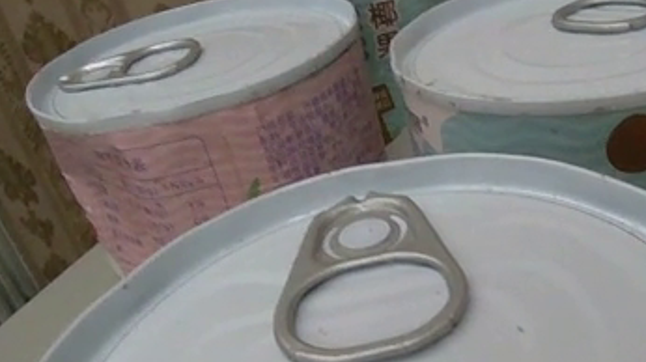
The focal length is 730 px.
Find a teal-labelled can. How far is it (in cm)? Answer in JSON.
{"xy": [639, 71], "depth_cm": 11.6}
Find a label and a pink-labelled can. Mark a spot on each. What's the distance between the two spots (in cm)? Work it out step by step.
Label: at (144, 183), depth ≈ 14.4 cm
Pink-labelled can: at (191, 109), depth ≈ 13.5 cm
Gap across the image ≈ 1.8 cm
Depth gap = 14.4 - 13.5 = 0.9 cm
Straight-line distance = √(gap across the image² + depth gap²) = √(1.8² + 0.9²) = 2.0 cm
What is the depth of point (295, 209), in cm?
10.0
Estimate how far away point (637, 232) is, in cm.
8.6
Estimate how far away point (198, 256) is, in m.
0.095
